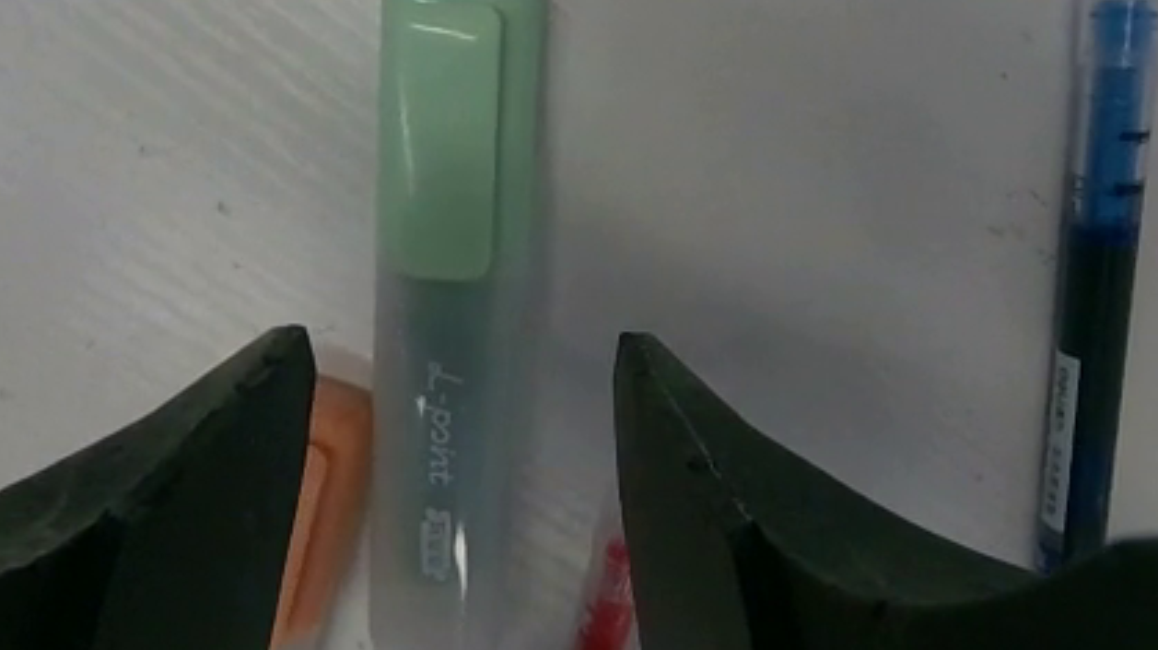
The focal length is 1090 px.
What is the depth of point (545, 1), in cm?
16.6
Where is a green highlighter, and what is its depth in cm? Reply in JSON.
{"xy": [465, 31], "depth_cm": 16.2}
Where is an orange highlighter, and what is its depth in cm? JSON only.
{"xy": [338, 466], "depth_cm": 17.8}
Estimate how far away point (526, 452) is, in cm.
18.4
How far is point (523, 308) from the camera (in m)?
0.18
